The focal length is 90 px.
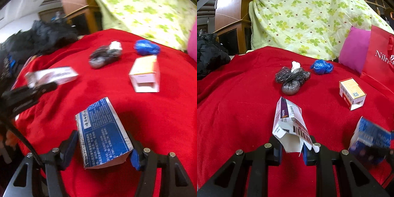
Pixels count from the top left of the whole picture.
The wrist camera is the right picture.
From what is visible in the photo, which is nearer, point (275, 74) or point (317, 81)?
point (317, 81)

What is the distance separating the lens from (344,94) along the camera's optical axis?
0.241m

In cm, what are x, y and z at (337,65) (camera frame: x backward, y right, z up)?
(-60.1, 30.7, 24.6)

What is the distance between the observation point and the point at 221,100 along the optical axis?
24.3 cm

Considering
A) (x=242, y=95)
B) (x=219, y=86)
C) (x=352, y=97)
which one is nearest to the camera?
(x=352, y=97)

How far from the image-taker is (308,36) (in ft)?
2.567

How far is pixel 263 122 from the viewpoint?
0.192 metres

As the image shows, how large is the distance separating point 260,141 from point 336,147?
14.5 cm

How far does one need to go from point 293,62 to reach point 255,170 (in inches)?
14.20

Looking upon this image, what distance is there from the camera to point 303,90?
0.296m

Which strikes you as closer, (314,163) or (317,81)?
(314,163)

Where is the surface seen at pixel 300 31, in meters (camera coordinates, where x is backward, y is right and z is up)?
(-0.764, 0.059, 0.683)

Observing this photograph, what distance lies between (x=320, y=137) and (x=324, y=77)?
27.3cm

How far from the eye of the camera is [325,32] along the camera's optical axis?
0.759 metres

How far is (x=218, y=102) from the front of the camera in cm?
23.3

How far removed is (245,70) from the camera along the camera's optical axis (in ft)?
1.477

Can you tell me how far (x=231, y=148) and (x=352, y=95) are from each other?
297mm
